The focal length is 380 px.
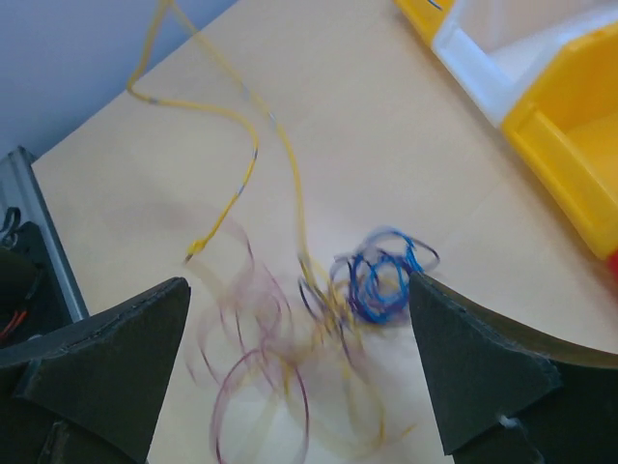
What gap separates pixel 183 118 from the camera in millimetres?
473

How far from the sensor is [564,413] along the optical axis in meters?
0.06

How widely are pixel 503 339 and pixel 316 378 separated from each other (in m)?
0.20

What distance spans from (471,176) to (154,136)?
37.2cm

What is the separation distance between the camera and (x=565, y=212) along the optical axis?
0.24 m

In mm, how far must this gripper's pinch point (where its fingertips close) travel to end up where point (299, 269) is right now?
163

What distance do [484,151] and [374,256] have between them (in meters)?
0.13

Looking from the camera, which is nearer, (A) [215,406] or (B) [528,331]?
(B) [528,331]

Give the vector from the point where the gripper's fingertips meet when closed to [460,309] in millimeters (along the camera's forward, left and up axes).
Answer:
(-45, -46, -1)

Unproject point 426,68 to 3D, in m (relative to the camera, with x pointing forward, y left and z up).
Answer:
(0.383, -0.117, 0.168)

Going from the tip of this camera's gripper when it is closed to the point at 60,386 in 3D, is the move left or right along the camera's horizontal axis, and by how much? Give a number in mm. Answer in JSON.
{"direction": "left", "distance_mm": 44}

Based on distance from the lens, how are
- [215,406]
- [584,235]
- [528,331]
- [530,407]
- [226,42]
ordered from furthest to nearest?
[226,42], [215,406], [584,235], [528,331], [530,407]

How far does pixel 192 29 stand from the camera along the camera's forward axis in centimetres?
61.5

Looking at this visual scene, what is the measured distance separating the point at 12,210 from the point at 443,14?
1.675ft

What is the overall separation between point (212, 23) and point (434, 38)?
37.8cm

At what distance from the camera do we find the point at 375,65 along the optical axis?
0.41 m

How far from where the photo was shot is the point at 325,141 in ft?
1.23

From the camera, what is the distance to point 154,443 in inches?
10.87

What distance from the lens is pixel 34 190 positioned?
48.9cm

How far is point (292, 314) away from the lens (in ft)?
0.96

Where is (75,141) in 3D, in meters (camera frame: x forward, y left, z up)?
(0.529, 0.330, 0.131)

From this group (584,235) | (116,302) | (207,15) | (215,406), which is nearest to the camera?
(584,235)

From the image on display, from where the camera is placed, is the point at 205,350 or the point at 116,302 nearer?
the point at 205,350

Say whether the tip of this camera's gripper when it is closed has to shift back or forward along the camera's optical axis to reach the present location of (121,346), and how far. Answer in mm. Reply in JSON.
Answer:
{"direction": "back", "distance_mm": 53}

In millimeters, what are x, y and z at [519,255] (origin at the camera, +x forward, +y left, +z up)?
(262, -145, -14)

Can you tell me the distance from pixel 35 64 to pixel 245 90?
31.7 cm
